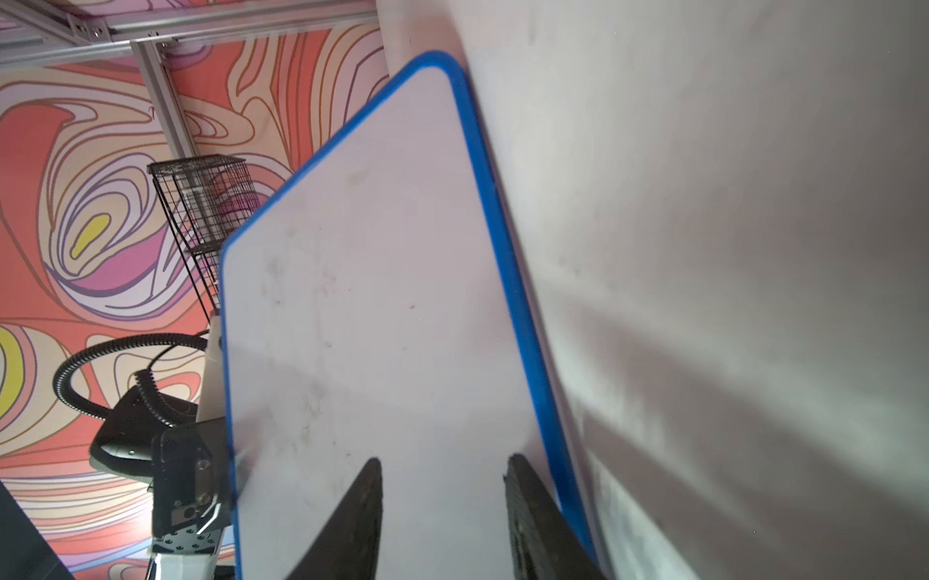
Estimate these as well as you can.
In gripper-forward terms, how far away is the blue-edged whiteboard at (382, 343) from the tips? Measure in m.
Roughly 0.056 m

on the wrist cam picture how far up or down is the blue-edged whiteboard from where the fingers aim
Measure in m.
Up by 0.004 m

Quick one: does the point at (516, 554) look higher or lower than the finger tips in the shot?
Lower

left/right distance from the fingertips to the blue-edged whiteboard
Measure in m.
Left by 0.031 m

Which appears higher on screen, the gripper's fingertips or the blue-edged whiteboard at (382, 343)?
The blue-edged whiteboard at (382, 343)

